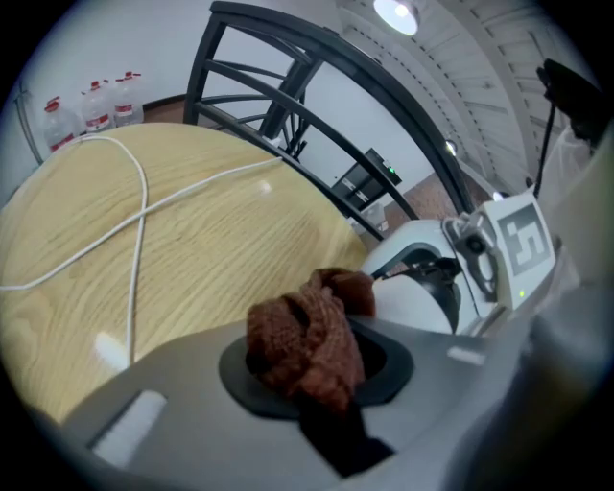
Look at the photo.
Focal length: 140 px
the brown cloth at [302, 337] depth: 73mm
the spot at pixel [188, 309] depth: 91mm
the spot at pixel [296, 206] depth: 211mm
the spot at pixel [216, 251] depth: 124mm
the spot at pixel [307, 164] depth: 3419mm
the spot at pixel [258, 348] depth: 68mm
